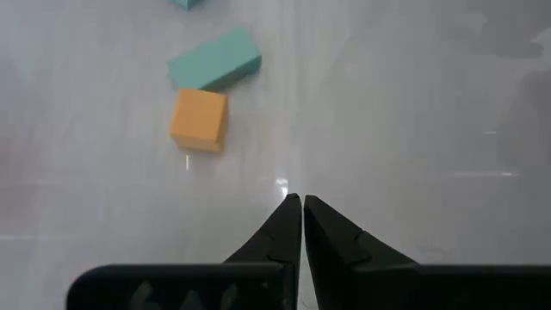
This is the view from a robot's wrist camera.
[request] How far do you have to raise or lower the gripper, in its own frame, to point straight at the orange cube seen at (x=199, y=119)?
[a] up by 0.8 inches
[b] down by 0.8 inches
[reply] [a] up by 0.8 inches
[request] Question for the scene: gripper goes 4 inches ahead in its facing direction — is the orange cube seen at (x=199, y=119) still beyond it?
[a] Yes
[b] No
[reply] [b] No
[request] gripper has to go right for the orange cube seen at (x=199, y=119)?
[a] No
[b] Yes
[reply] [a] No
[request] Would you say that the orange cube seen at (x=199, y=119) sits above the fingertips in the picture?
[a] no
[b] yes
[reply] [b] yes
